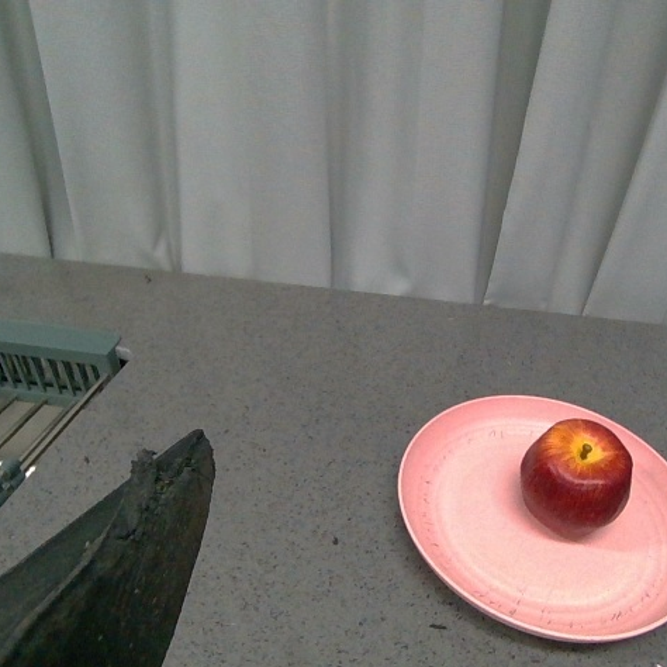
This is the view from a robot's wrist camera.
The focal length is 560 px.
- hand-cam up/down offset from the tool axis to the plate at pixel (607,587): down by 0.272m
- the plate at pixel (607,587) ahead of fingertips along the gripper's pointing direction: 0.173m
- the plate at pixel (607,587) lateral side vs the fingertips: right
